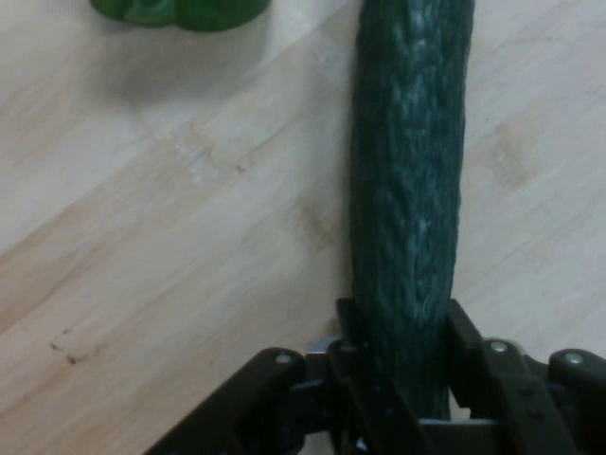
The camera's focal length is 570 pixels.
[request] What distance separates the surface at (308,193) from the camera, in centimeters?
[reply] 20.5 cm
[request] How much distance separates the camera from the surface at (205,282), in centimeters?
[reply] 20.6 cm
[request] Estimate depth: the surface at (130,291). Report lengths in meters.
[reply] 0.204 m
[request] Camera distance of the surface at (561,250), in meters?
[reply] 0.208 m
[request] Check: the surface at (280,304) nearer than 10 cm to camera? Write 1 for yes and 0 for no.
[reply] 0
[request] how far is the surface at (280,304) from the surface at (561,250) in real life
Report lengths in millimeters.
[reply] 103 mm
